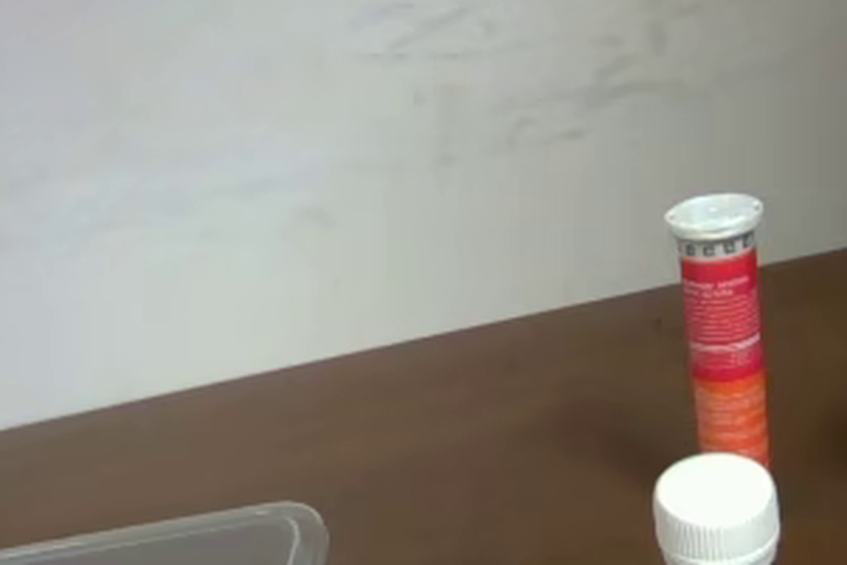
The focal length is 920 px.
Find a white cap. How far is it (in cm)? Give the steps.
Pixel: (713, 490)
Edge pixels: (657, 518), (778, 518)
Apparent size = 778 - 657 = 121 px
True size ≈ 2.8 cm
Distance = focal length * true size / apparent size = 920 * 2.8 / 121 = 21.3 cm
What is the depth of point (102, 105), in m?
0.546
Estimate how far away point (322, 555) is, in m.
0.263
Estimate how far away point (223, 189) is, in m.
0.574
